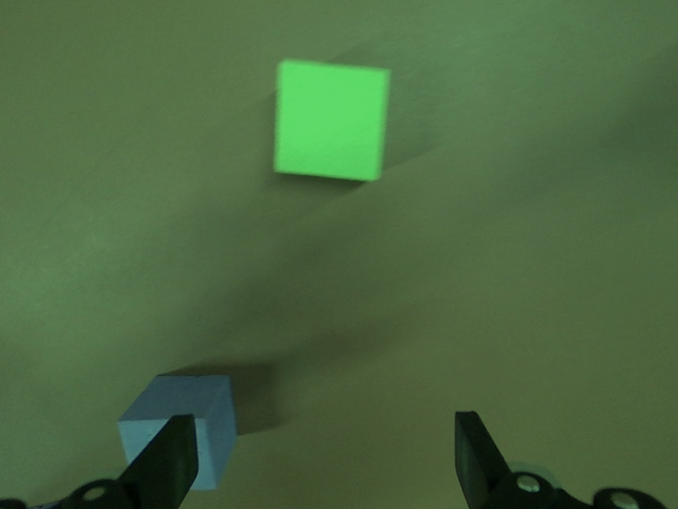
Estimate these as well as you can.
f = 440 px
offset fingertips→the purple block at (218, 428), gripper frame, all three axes Left by 0.088 meters / down by 0.083 meters / forward by 0.149 meters
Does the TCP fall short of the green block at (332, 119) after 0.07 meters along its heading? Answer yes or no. Yes
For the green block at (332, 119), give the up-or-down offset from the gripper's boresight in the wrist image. Up by 0.127 meters
